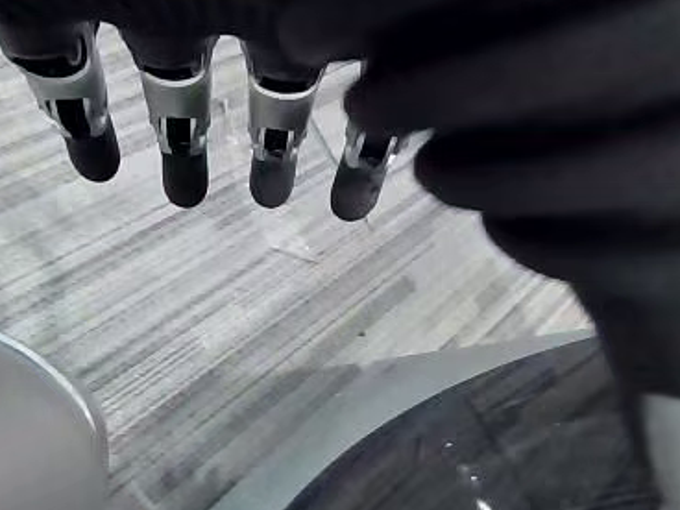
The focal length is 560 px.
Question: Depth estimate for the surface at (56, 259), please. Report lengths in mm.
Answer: 503 millimeters

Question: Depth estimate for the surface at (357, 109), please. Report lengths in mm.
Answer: 70 millimeters

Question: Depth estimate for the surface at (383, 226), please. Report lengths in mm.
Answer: 735 millimeters

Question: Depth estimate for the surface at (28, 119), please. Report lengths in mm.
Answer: 516 millimeters

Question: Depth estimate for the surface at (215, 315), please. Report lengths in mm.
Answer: 580 millimeters

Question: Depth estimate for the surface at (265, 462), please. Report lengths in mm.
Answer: 573 millimeters

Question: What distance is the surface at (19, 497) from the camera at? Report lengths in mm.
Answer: 156 millimeters

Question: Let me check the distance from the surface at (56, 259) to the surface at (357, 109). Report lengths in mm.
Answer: 509 millimeters

